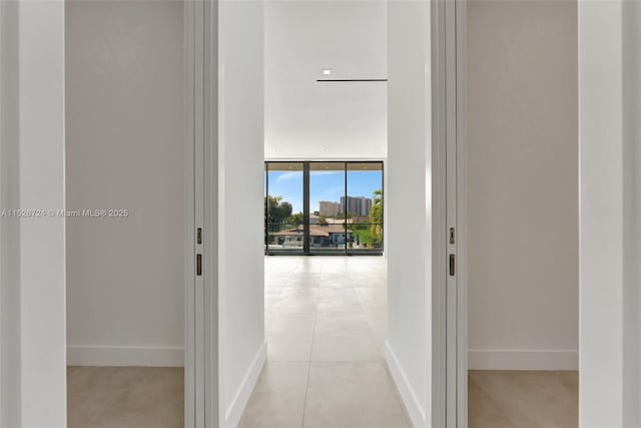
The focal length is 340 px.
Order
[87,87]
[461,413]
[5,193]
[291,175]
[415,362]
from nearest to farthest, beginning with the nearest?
[5,193], [461,413], [415,362], [87,87], [291,175]

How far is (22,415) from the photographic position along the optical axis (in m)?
0.33

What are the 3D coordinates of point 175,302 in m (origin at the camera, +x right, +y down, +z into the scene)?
(-1.01, 0.62, 2.39)

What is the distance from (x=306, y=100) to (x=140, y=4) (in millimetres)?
2501

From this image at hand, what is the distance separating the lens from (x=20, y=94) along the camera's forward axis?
0.33 meters

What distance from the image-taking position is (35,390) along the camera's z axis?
34 centimetres

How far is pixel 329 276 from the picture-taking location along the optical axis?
19.6ft

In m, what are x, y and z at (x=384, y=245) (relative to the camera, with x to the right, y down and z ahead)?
(1.74, 0.85, 9.34)

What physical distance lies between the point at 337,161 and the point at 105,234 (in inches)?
296

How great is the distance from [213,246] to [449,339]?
100cm

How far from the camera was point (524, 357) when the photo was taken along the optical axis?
2322mm

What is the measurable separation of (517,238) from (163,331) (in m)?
2.54

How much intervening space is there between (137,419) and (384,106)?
451 centimetres

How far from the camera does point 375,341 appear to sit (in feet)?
8.95

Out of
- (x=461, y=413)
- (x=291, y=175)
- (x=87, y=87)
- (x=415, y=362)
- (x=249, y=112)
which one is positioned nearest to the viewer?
(x=461, y=413)

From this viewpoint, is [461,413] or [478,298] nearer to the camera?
[461,413]

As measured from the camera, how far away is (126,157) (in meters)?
2.42

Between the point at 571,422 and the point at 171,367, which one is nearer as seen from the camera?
the point at 571,422

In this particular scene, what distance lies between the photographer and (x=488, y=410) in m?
1.78

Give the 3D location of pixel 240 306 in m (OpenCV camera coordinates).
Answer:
(-0.41, 0.47, 1.75)

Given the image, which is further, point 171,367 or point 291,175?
point 291,175

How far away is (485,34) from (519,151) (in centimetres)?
85

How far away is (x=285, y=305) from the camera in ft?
12.7
